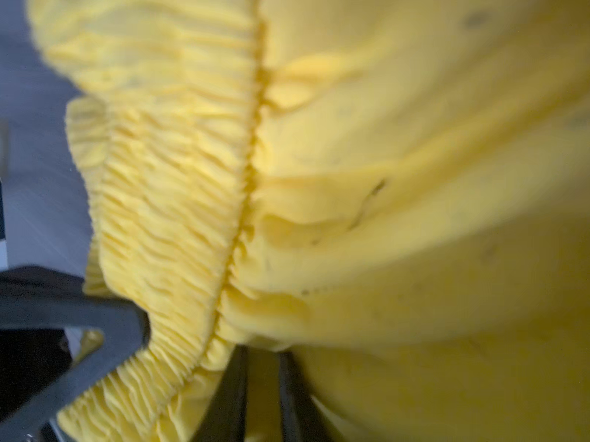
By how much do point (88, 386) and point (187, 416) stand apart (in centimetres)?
3.9

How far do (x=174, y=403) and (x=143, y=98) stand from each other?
9.9cm

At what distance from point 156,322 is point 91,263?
36 millimetres

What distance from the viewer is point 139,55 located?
64 millimetres

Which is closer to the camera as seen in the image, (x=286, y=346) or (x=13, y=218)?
(x=286, y=346)

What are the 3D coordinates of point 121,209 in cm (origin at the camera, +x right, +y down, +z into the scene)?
(-5.9, -0.4, 7.7)

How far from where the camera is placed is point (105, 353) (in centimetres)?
8.4

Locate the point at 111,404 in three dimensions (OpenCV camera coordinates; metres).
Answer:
(-0.070, 0.066, 0.086)

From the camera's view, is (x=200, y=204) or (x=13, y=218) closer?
(x=200, y=204)

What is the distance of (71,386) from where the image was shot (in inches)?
3.23

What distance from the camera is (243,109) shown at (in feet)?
0.20

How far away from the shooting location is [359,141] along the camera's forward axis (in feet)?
0.21

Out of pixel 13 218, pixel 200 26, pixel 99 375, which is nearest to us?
pixel 200 26

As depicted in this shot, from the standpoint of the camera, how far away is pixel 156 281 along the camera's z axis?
8.3 cm

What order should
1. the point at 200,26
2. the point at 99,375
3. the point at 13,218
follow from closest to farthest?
the point at 200,26, the point at 99,375, the point at 13,218

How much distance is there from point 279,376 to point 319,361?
0.050 feet

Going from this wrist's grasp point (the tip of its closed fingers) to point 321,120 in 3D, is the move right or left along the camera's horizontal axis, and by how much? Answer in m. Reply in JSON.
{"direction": "right", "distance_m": 0.019}

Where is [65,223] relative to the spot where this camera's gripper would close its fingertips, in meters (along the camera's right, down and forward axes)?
(-0.202, -0.049, 0.114)

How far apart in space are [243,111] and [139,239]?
5.4cm

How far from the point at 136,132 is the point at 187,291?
0.05m

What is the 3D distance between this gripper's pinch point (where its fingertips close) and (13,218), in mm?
414

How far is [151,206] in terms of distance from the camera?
74 millimetres

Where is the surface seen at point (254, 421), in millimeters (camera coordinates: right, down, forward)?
(-14, 63, 81)

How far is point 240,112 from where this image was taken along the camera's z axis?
6.3cm

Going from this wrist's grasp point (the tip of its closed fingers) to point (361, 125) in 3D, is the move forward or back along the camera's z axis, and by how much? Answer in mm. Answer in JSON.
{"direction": "back", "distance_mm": 31}

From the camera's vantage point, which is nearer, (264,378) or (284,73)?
(284,73)

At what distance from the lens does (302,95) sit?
6.1 centimetres
